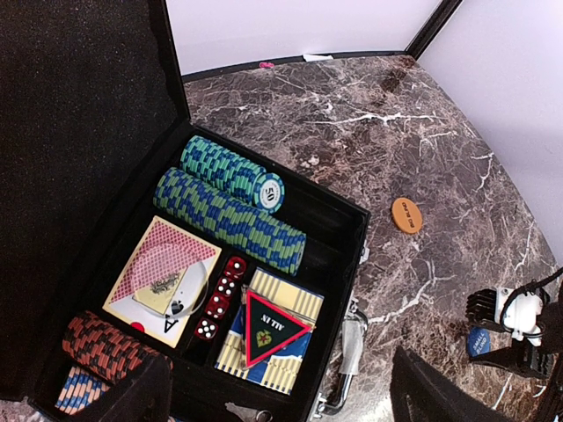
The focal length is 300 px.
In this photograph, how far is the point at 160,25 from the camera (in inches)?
7.68

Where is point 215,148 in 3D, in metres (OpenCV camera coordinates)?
(-0.053, -0.058, 0.269)

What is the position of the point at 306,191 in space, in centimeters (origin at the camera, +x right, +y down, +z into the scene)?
(3.3, -2.1, 30.1)

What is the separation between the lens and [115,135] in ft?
0.680

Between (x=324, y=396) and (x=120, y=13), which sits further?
(x=324, y=396)

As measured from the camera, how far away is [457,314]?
32.0cm

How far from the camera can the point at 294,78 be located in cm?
41.7

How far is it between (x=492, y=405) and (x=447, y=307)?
0.170m

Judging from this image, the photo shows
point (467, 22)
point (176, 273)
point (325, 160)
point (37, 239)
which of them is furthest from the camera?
point (467, 22)

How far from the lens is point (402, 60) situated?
56.8cm

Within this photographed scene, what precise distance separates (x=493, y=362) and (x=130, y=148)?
42.6 centimetres

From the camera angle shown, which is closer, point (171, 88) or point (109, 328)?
point (109, 328)

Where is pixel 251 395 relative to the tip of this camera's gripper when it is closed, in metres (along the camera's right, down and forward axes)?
(-0.021, 0.092, 0.118)

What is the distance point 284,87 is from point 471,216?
1.144ft

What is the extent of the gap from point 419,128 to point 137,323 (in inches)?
19.24

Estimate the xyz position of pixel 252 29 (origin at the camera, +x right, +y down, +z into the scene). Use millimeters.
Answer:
(-31, -257, 372)

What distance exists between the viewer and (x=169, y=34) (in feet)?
0.674

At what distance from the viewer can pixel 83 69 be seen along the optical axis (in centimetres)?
15.4

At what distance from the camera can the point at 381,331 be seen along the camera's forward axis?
0.283 m

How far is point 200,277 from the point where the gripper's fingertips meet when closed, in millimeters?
150

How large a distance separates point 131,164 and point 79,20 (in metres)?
0.129

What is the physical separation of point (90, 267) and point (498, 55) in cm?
79.3

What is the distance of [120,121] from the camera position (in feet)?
0.677

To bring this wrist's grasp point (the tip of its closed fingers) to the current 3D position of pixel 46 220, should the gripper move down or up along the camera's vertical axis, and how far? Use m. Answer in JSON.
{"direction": "up", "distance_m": 0.049}

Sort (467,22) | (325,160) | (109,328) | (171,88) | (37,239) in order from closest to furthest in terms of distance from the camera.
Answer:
(37,239), (109,328), (171,88), (325,160), (467,22)

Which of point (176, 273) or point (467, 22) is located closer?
point (176, 273)

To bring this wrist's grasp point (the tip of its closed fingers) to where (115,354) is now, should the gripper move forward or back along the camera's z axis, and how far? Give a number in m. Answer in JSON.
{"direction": "forward", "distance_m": 0.080}
